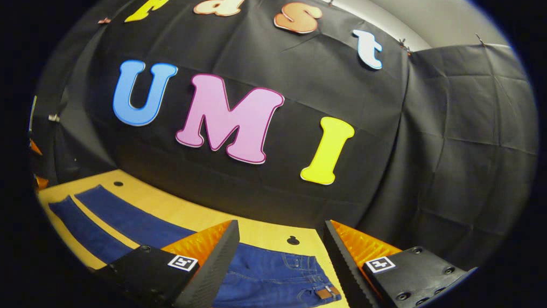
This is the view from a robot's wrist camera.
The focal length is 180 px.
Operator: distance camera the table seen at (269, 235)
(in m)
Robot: It's about 0.627 meters away.
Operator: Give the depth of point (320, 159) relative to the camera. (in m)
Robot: Roughly 0.654 meters from the viewpoint.
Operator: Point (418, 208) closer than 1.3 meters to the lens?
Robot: Yes
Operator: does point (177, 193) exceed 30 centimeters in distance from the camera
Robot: Yes
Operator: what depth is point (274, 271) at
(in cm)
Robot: Estimated at 40.2 centimeters.
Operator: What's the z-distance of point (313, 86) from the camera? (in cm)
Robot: Depth: 59.9 centimeters.
